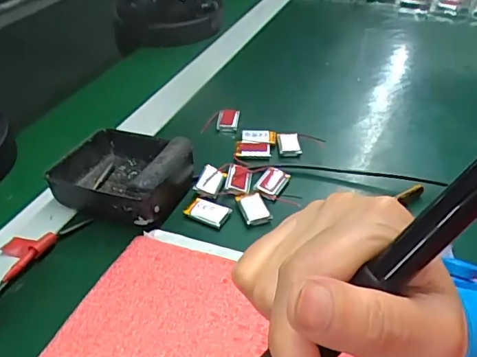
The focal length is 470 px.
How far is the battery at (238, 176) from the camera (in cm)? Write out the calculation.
Endpoints: (240, 165), (236, 192)
Physical span ~ 2.2 cm
Span in pixels = sqrt((240 - 236)**2 + (192 - 165)**2) = 27 px
Depth = focal length * physical span / span in pixels = 470 * 2.2 / 27 = 38.3 cm
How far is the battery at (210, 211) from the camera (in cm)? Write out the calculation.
Endpoints: (189, 205), (226, 220)
Physical span ~ 3.0 cm
Span in pixels = sqrt((226 - 189)**2 + (220 - 205)**2) = 40 px
Depth = focal length * physical span / span in pixels = 470 * 3.0 / 40 = 35.2 cm
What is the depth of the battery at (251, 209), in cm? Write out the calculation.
Endpoints: (248, 194), (260, 224)
Physical span ~ 2.5 cm
Span in pixels = sqrt((260 - 248)**2 + (224 - 194)**2) = 32 px
Depth = focal length * physical span / span in pixels = 470 * 2.5 / 32 = 36.7 cm
